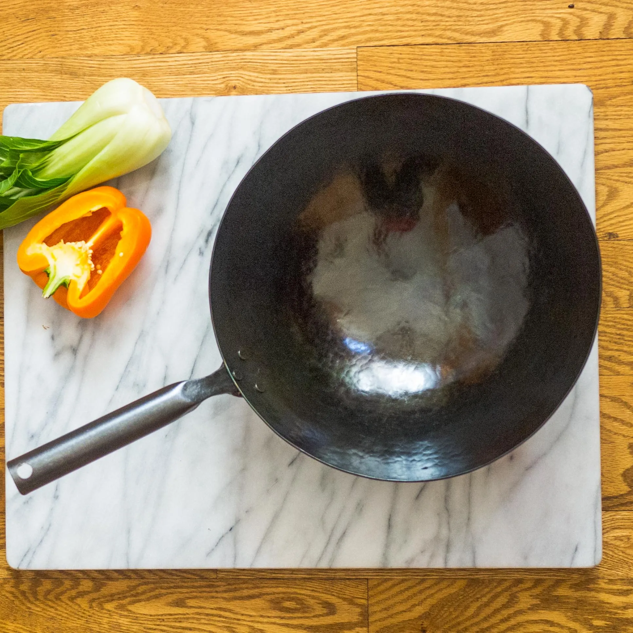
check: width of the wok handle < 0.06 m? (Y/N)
Y
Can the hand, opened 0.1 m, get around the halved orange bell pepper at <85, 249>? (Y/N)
Y
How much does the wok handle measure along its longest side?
0.177 m
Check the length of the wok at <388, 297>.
0.519 m
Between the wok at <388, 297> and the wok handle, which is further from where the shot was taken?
The wok
